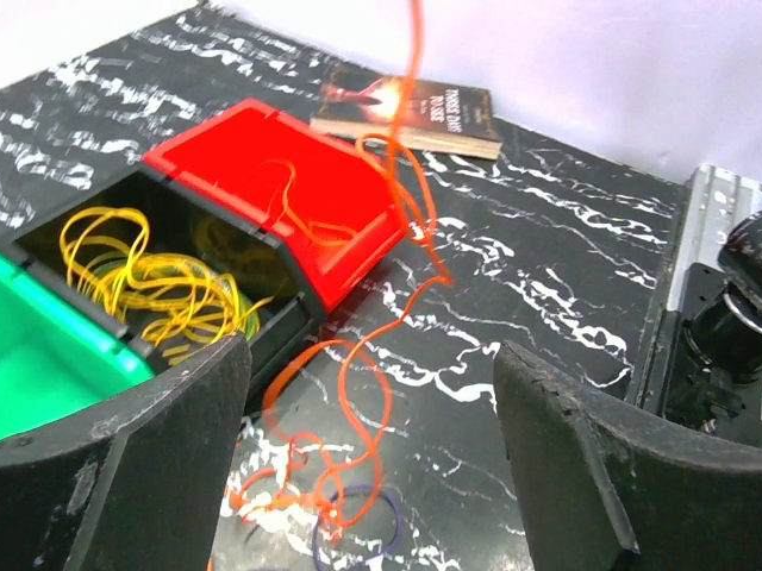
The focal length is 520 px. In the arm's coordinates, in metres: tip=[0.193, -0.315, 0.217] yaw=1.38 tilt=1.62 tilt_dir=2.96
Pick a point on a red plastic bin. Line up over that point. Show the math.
Red plastic bin: at (237, 143)
Spot straight below the gripper: (328, 552)
Gap right in the image: about -0.106 m
Gap up in the image: about 0.320 m
Image right, in the arm's axes = (cos(yaw), sin(yaw)) = (cos(1.38), sin(1.38)) = (0.190, 0.982)
Image up, in the arm's axes = (-sin(yaw), cos(yaw)) = (-0.982, 0.190)
Move = gap right * image right + gap up * image up = -0.106 * (0.190, 0.982) + 0.320 * (-0.982, 0.190) = (-0.334, -0.043) m
Goal = tip + move = (0.193, -0.315) + (-0.334, -0.043) = (-0.141, -0.358) m
Length of the move = sqrt((-0.334)^2 + (-0.043)^2) = 0.337 m
Lined up to begin with (within 0.02 m)? 0.337 >= 0.02, so no
